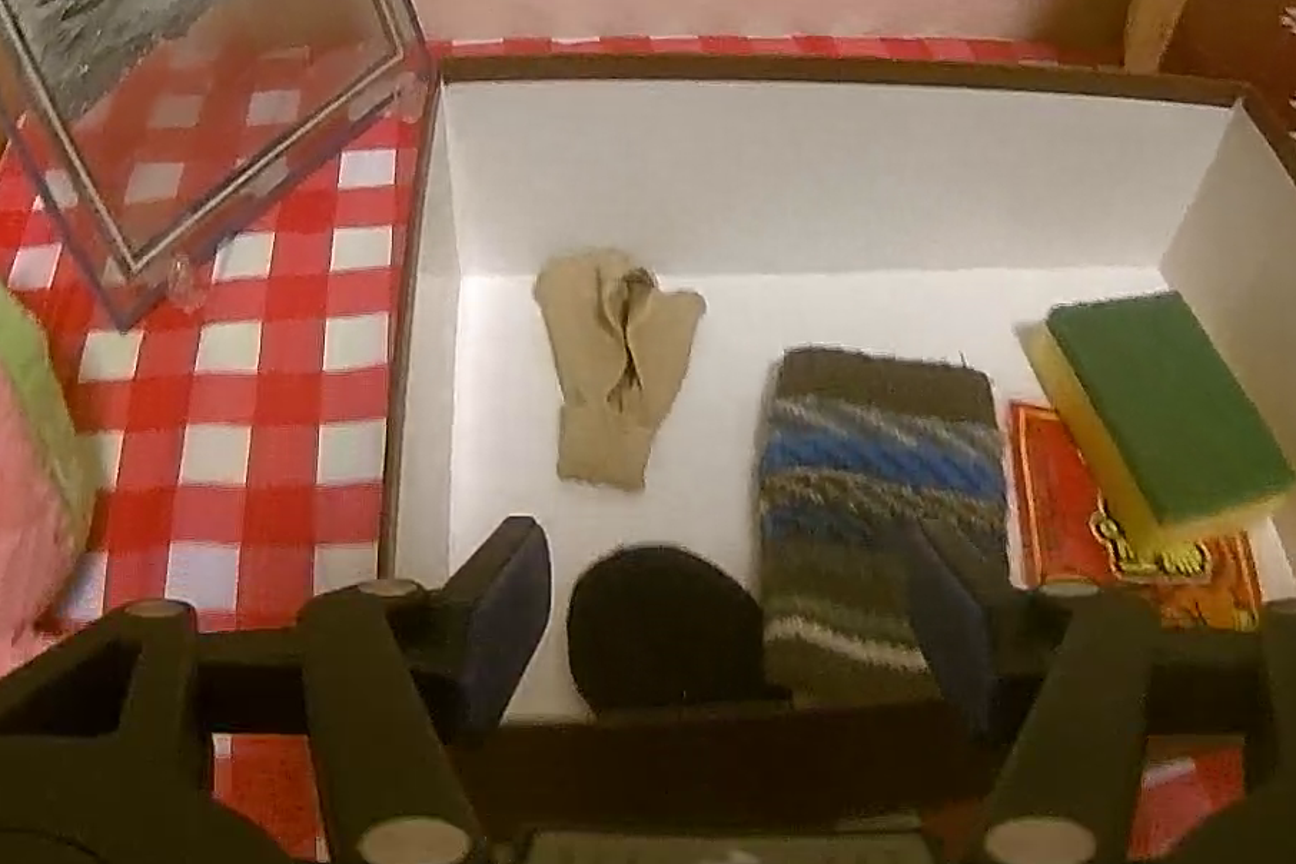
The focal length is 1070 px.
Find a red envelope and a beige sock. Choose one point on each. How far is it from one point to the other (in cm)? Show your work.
Red envelope: pixel (1190, 574), depth ≈ 38.0 cm
Beige sock: pixel (610, 365), depth ≈ 41.0 cm
Difference in the image plane ≈ 24.2 cm
Depth difference = 41.0 − 38.0 = 3.0 cm
Total distance = √(difference in the image plane² + depth difference²) = √(24.2² + 3.0²) = 24.4 cm
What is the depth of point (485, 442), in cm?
40.0
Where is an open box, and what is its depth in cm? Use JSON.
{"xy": [846, 80], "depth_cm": 40.1}
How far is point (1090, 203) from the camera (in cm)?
46.4
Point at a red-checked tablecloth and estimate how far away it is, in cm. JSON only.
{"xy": [233, 404], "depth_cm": 39.5}
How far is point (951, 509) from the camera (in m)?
0.379
